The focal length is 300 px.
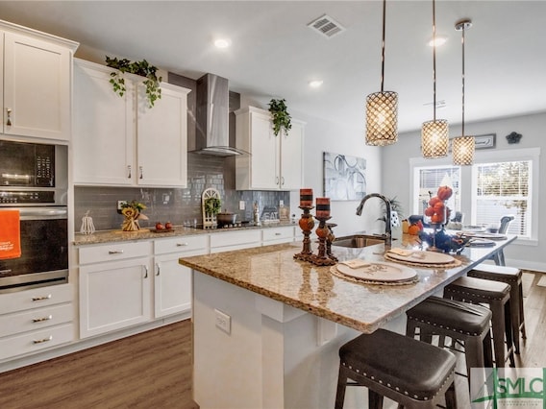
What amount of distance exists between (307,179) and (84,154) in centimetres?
344

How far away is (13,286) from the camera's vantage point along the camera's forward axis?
2.11 meters

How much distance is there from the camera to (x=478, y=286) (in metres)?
2.08

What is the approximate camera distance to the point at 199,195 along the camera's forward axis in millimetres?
3771

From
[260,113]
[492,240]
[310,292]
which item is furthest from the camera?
[260,113]

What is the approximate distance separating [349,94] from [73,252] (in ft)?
12.4

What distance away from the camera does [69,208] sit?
2331mm

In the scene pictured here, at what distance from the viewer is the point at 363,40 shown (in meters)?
2.77

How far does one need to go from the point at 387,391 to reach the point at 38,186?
2575 mm

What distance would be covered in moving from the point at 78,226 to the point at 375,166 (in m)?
5.98

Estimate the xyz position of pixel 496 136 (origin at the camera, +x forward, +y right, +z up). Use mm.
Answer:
(5629, 4042, 1229)

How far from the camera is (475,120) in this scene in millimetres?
5742

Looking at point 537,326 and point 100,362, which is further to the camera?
point 537,326

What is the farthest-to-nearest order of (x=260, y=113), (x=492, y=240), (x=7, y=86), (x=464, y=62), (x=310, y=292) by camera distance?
(x=260, y=113) > (x=464, y=62) > (x=492, y=240) > (x=7, y=86) > (x=310, y=292)

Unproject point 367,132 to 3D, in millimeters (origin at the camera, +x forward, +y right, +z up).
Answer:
(1878, 579, 441)

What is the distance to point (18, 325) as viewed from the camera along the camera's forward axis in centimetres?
212

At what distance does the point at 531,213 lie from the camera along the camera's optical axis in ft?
17.6

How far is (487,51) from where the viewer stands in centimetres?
303

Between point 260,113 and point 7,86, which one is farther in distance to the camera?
point 260,113

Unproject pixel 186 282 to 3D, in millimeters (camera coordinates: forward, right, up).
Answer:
(3026, -886, -795)

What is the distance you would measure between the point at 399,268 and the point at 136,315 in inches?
92.0

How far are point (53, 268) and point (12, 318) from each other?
40 cm

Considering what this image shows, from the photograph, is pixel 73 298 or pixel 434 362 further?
pixel 73 298
